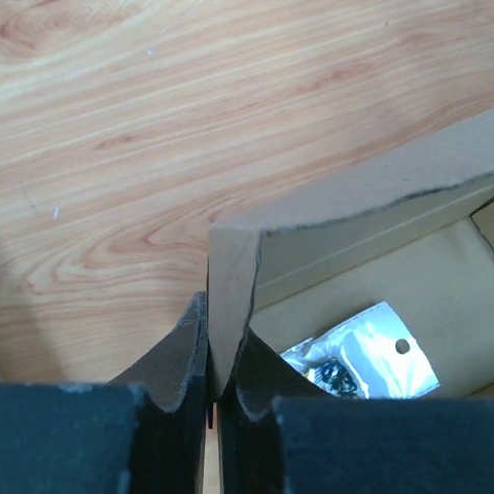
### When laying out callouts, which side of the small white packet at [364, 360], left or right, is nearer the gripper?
left

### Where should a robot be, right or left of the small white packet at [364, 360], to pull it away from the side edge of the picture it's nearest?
left

